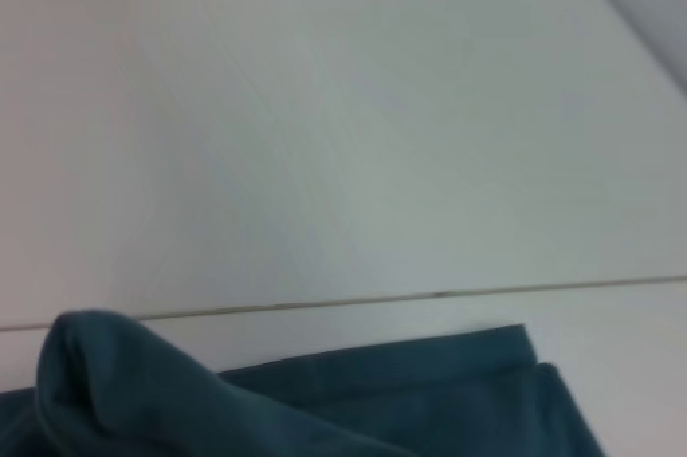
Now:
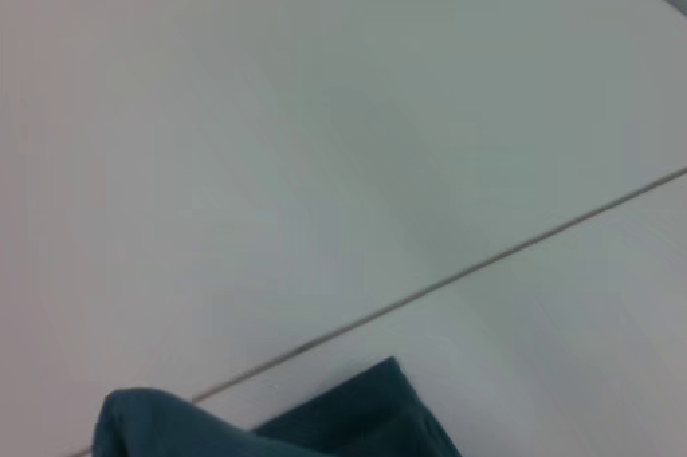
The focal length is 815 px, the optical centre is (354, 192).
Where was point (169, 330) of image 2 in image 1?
[335, 250]
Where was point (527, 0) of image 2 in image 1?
[611, 112]
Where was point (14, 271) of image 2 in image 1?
[215, 153]
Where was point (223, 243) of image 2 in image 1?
[378, 199]
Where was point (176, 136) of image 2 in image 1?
[345, 100]
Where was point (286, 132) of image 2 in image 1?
[429, 134]
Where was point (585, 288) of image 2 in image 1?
[648, 347]
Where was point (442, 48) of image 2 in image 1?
[547, 121]
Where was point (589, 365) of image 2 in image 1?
[649, 405]
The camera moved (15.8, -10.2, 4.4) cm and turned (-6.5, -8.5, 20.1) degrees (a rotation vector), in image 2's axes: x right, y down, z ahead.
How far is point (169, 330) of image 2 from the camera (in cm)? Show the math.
In image 1: (335, 250)
Lens distortion: small
Corrected for the turn = (335, 250) rotated by (6.5, 8.5, -20.1) degrees = (459, 141)
Parallax in x = 459 - 169 = 290 px
Pixels from centre = 459 - 354 = 105 px
Depth = (focal length * move right - pixels from centre * move ahead) / parallax = (815 * 15.8 - 105 * 4.4) / 290 = (12877 - 462) / 290 = 12415 / 290 = 42.8 cm
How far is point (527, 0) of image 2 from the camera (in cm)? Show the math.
In image 1: (611, 112)
Lens distortion: small
Corrected for the turn = (611, 112) rotated by (6.5, 8.5, -20.1) degrees = (693, -102)
Parallax in x = 693 - 527 = 166 px
Pixels from centre = 693 - 354 = 339 px
Depth = (focal length * move right - pixels from centre * move ahead) / parallax = (815 * 15.8 - 339 * 4.4) / 166 = (12877 - 1491.6) / 166 = 11385.4 / 166 = 68.6 cm
